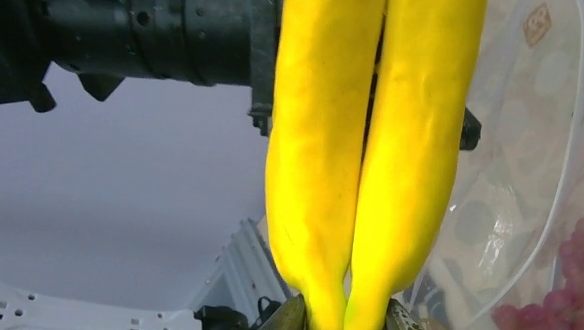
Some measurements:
The z-distance from the camera to pixel (353, 210) is 14 centimetres.
The vector from pixel (3, 9) to pixel (139, 73) has a length of 6 centimetres.
The distance between the camera and pixel (329, 104) comes out to 13 centimetres.
Measured from the camera, pixel (139, 73) is 22 centimetres away.
When pixel (354, 200) and pixel (254, 295) are compared by distance to the camera, the closer is pixel (354, 200).
Measured from the camera, pixel (3, 9) is 20 centimetres away.
From the viewpoint of this photo, pixel (0, 42) is 20 centimetres away.
